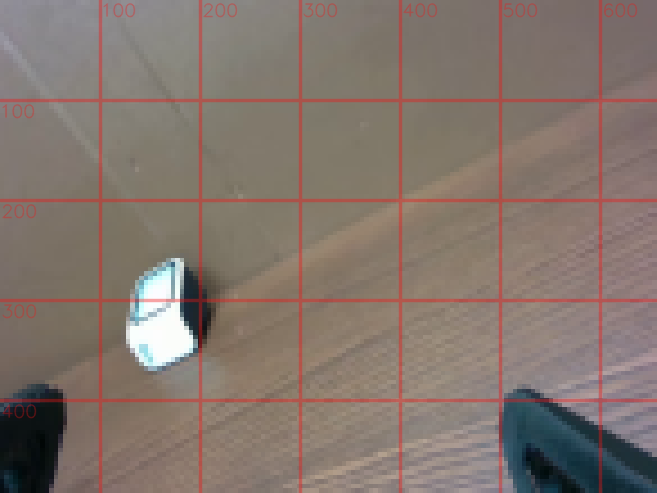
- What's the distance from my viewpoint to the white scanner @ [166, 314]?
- 54.5 cm
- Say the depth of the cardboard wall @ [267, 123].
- 57.5 cm
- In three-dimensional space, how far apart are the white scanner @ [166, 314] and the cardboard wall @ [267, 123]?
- 27.7 cm
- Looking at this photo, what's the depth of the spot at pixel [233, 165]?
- 60.0 cm
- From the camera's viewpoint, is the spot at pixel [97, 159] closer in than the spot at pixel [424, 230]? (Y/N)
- N
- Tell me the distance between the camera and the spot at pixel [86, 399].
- 61.1 cm
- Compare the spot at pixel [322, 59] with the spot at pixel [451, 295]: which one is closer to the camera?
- the spot at pixel [451, 295]
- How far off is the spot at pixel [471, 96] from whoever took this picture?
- 56.2 cm
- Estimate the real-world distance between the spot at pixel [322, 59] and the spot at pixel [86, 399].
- 56.7 cm
